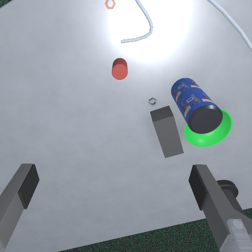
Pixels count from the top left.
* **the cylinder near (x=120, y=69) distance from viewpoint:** 35 cm
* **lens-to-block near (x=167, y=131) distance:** 42 cm
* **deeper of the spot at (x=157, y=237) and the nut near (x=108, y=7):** The spot at (x=157, y=237)
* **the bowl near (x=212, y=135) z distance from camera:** 48 cm
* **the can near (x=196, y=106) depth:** 31 cm
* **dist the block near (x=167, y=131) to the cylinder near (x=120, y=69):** 17 cm
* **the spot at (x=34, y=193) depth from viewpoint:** 60 cm
